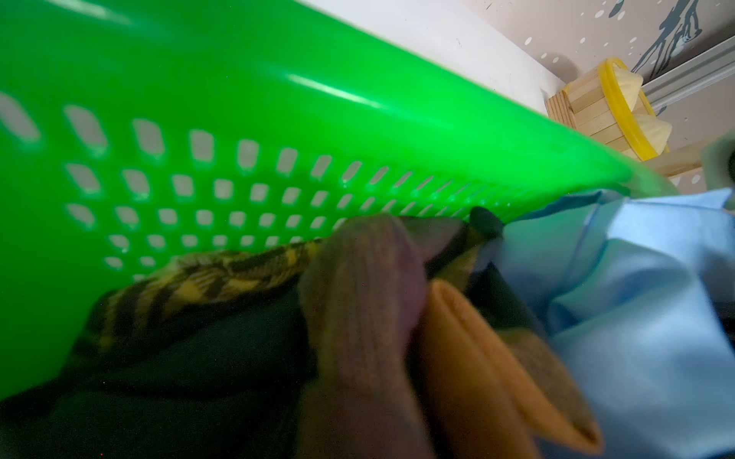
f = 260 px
If I want the fingers aimed exactly at the green basket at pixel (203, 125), how do I shift them without going forward in inches? Format: JSON Use signs: + is right and up.
=> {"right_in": -1.3, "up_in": 3.2}
